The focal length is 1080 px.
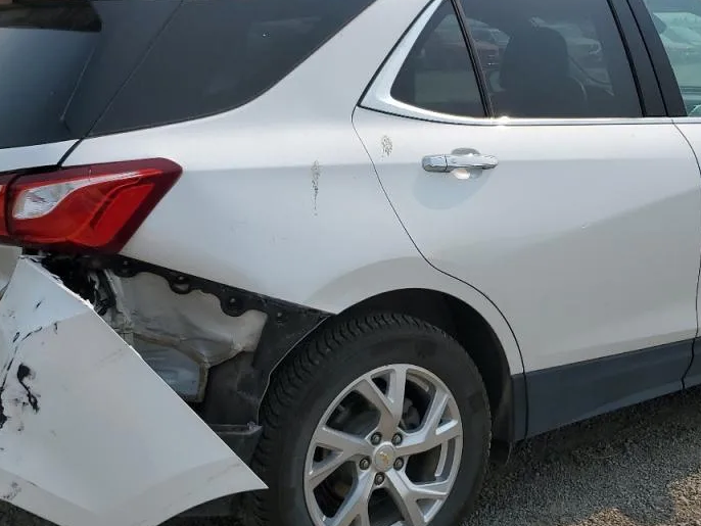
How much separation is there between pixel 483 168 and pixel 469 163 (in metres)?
0.05

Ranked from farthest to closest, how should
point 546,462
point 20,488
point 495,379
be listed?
point 546,462
point 495,379
point 20,488

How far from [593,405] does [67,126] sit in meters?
1.89

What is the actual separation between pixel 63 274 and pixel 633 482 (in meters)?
2.15

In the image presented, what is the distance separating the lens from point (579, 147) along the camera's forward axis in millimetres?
3358

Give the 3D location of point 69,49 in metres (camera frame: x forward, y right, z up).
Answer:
(2.90, -0.74, 0.57)

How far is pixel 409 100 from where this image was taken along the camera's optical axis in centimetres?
310

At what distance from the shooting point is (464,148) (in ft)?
10.2

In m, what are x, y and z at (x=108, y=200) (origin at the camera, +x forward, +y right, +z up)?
(2.62, -0.58, 0.15)

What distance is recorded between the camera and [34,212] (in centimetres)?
265

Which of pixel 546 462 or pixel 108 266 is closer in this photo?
pixel 108 266

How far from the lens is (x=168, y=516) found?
2.68 metres

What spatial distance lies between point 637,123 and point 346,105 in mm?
1137

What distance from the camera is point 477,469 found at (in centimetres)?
324

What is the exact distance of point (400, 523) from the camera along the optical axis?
3140mm

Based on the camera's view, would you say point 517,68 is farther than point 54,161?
Yes

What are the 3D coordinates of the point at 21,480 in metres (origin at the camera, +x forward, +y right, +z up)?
(2.60, -0.77, -0.51)

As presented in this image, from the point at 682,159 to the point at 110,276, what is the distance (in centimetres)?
196

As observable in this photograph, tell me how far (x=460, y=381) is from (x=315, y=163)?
0.78m

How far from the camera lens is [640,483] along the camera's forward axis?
3.77 m

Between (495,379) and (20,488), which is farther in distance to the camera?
(495,379)

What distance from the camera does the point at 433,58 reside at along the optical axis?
125 inches

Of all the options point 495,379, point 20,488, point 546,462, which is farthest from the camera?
point 546,462
